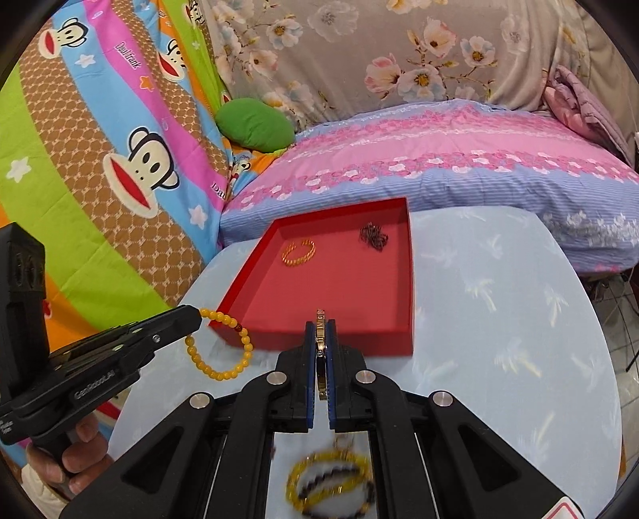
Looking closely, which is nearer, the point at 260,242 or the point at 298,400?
the point at 298,400

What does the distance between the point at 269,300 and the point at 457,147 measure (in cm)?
55.2

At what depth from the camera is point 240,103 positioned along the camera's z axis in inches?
32.45

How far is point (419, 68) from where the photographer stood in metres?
0.746

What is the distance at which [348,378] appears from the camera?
75 millimetres

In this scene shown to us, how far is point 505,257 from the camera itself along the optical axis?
259 millimetres

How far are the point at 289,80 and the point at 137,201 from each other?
928 millimetres

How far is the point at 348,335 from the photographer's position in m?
0.215

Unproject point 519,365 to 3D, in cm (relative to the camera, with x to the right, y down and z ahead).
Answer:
(18.7, 9.1, 16.4)

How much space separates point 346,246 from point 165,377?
360 millimetres

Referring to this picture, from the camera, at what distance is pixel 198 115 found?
591 mm

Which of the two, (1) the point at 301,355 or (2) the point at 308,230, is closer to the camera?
(1) the point at 301,355

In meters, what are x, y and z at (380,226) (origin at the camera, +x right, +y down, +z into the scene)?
(0.095, -0.067, 0.387)

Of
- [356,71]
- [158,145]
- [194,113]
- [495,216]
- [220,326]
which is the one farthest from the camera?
[356,71]

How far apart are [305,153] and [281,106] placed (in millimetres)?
430

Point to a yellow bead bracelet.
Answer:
(224, 351)

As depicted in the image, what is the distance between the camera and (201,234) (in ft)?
1.724

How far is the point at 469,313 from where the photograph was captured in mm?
229
